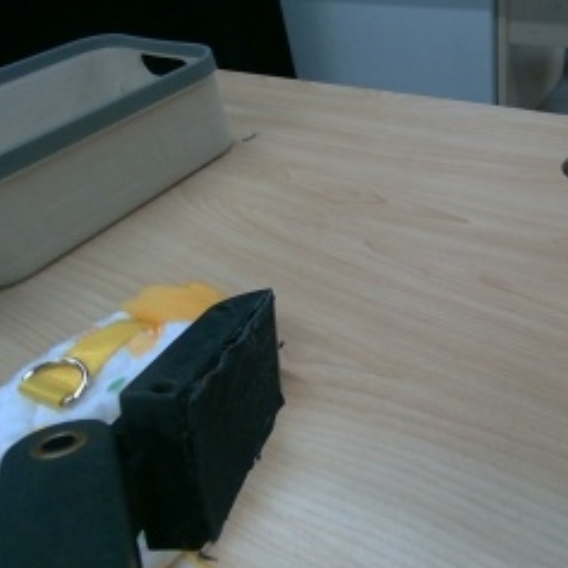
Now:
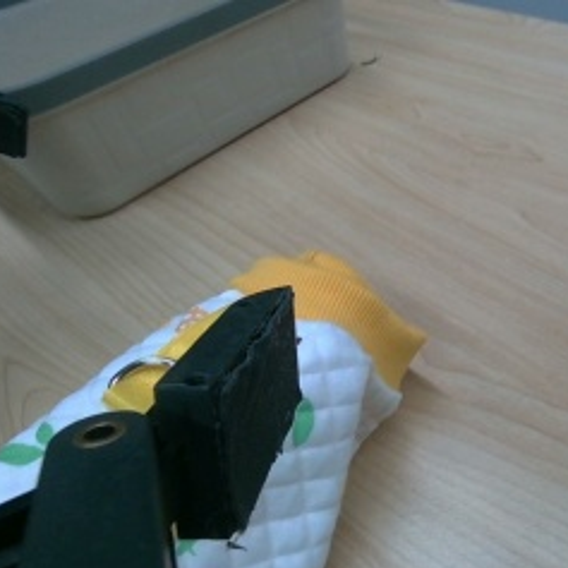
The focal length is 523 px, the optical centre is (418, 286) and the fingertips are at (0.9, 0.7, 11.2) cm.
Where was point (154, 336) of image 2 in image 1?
[57, 347]
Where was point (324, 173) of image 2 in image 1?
[210, 230]
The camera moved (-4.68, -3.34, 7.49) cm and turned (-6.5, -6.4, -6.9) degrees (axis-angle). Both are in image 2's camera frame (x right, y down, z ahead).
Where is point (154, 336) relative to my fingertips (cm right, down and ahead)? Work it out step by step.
Match in image 1: (57, 347)
Lens distortion: small
With the camera's turn undone = (57, 347) rotated by (6.5, 6.4, 6.9) degrees = (137, 248)
Shift in y = 248 - 336 = -88 px
Pixels from centre = 248 - 286 = -38 px
Depth = (focal length · move down - pixels from centre · move ahead) / shift = (523 · (-3.34) - (-38) · 7.49) / (-88) = (-1746.82 - (-284.62)) / (-88) = -1462.2 / (-88) = 16.6 cm
Right of the camera = (x - centre x) · depth / focal length = (154 - 418) · 16.6 / 523 = -8.4 cm
Down from the camera = (y - centre y) · depth / focal length = (336 - 286) · 16.6 / 523 = 1.6 cm
From the fingertips = (right, down, depth) - fingertips = (-8.4, 1.6, 16.6) - (0.9, 0.7, 11.2) = (-9.3, 0.9, 5.4) cm
Between the fingers? no
